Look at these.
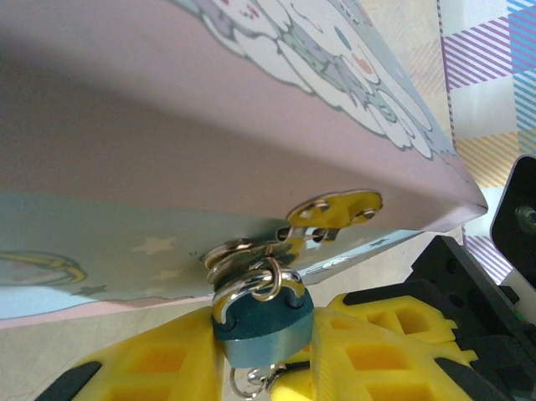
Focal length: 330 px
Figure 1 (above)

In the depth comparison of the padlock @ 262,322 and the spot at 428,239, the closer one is the padlock @ 262,322.
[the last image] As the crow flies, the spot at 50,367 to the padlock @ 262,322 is 9.9 cm.
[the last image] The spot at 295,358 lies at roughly 11.1 cm from the camera.
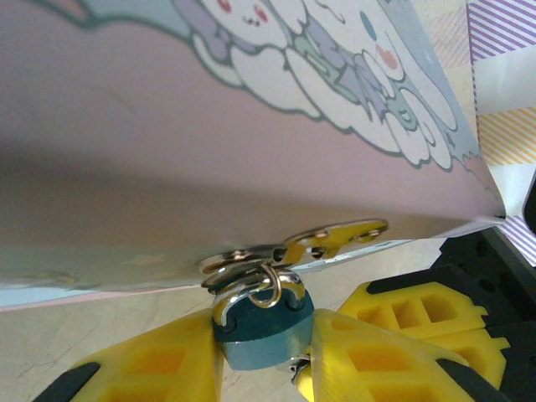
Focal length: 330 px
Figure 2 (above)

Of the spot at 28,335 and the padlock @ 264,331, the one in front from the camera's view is the padlock @ 264,331.
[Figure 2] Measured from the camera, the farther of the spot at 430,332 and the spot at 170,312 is the spot at 170,312.
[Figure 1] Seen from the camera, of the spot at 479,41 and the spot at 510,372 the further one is the spot at 479,41.
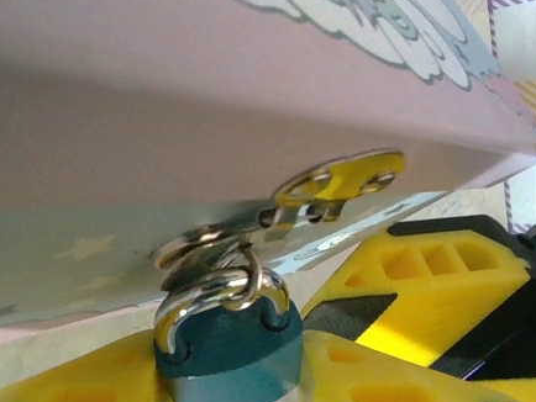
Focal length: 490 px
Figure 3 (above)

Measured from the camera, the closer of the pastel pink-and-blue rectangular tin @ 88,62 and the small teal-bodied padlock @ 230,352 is the pastel pink-and-blue rectangular tin.
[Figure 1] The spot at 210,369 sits 6.8 cm from the camera.
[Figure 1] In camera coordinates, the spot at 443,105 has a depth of 48.7 cm.
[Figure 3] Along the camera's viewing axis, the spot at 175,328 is 7.6 cm out.
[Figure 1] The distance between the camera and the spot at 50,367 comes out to 12.3 cm.
